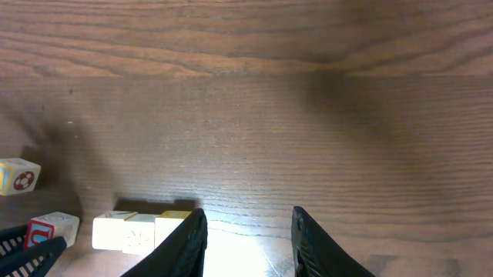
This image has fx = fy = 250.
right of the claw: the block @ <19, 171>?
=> no
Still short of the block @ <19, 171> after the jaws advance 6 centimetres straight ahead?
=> yes
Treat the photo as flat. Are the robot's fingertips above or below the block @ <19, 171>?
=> below
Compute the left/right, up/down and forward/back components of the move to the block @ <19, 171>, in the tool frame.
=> 23.1 centimetres left; 6.7 centimetres down; 14.2 centimetres forward
